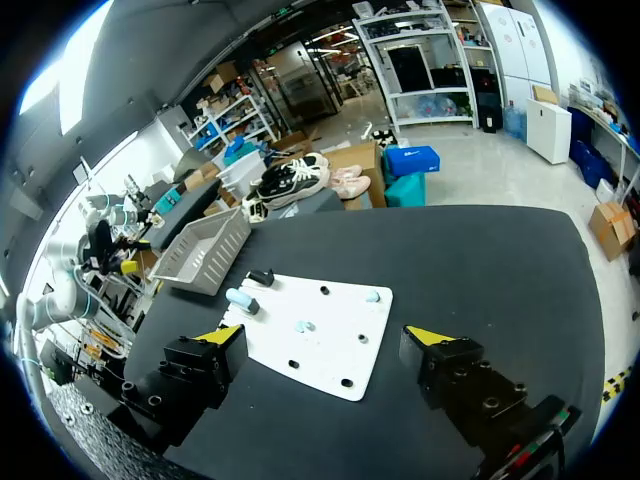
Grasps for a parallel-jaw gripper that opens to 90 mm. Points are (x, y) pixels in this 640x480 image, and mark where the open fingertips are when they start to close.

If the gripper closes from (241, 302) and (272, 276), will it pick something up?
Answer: No

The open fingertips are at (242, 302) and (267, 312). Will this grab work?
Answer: No

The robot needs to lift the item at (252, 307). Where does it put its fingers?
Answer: [[240, 315], [252, 293]]

